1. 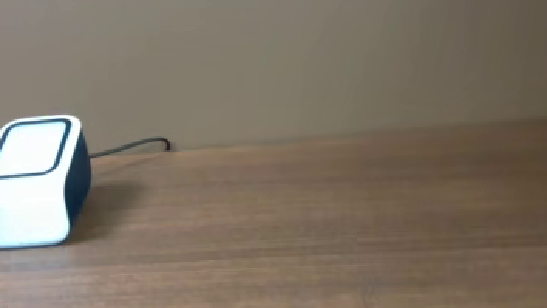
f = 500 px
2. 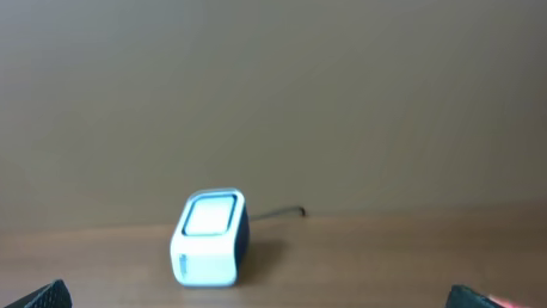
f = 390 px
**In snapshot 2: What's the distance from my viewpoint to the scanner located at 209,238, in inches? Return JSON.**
{"answer_in": 19.8}

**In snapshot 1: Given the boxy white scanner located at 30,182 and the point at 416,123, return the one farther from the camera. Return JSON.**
{"answer": "point at 416,123"}

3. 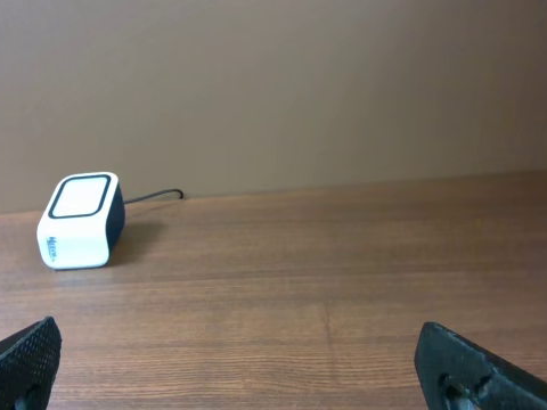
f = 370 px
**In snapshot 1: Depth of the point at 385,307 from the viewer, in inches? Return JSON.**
{"answer_in": 14.2}

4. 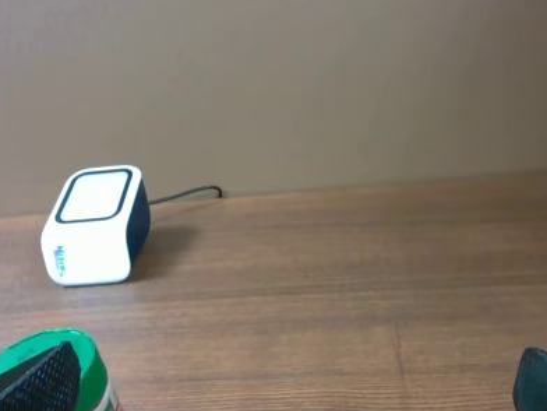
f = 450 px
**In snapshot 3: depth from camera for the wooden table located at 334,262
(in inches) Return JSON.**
{"answer_in": 17.6}

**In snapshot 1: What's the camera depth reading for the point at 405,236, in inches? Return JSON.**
{"answer_in": 17.3}

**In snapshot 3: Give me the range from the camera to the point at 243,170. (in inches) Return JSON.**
{"answer_in": 24.5}

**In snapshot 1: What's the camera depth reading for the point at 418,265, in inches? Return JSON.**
{"answer_in": 15.7}

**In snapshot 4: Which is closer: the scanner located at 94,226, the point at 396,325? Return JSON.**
{"answer": "point at 396,325"}

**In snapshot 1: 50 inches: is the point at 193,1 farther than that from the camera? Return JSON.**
{"answer": false}

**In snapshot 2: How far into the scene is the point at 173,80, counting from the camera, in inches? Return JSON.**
{"answer_in": 24.8}

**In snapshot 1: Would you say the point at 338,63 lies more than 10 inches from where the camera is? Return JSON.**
{"answer": true}

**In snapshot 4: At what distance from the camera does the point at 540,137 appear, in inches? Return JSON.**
{"answer_in": 23.1}

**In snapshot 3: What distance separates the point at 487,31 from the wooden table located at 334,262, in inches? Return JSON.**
{"answer_in": 15.9}

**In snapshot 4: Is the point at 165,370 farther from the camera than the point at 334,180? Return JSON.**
{"answer": false}

